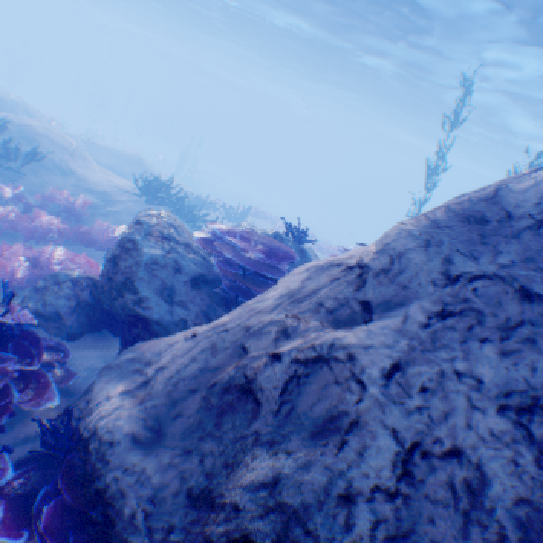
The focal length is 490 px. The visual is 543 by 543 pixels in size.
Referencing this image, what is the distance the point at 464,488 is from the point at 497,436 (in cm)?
40

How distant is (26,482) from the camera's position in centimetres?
431

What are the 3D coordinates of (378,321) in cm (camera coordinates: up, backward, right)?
(-37, -375, 81)

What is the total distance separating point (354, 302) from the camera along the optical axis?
13.6ft

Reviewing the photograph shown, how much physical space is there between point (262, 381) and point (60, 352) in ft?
9.92

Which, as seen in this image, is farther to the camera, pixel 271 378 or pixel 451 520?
pixel 271 378

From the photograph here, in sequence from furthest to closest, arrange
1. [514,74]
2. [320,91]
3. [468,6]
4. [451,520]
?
[320,91] > [514,74] > [468,6] > [451,520]

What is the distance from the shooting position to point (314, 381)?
3632 mm

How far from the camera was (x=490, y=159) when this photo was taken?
4817 centimetres

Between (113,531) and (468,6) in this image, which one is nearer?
(113,531)

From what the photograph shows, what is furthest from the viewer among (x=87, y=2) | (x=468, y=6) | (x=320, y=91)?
(x=87, y=2)

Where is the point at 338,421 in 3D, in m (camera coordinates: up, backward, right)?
(-0.99, -3.37, 0.45)

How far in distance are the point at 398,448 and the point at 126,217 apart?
11.9 metres

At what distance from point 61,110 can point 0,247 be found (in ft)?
190

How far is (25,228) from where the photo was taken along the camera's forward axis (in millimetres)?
10591

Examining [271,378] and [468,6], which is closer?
[271,378]

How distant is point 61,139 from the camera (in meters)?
15.3

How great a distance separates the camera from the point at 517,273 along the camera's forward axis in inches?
150

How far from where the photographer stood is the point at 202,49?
173 feet

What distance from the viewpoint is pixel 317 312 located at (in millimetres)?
4268

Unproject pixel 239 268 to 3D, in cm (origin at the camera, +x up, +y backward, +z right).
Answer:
(6, -644, -43)

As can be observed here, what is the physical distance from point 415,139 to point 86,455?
187 feet

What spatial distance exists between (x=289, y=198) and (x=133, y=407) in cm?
6834
